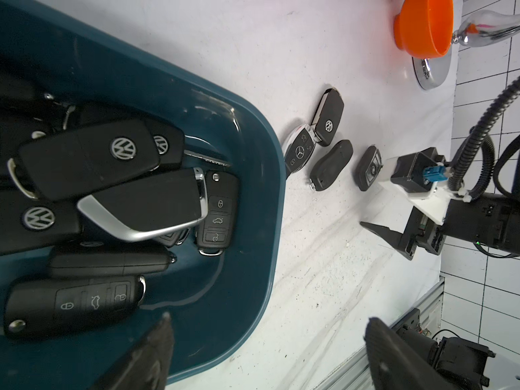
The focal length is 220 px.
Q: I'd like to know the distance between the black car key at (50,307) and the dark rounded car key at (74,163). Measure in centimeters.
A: approx. 8.5 cm
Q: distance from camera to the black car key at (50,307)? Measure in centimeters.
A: approx. 13.4 cm
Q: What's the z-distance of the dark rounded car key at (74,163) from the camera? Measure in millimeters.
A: approx. 117 mm
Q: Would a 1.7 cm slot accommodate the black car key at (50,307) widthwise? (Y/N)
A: N
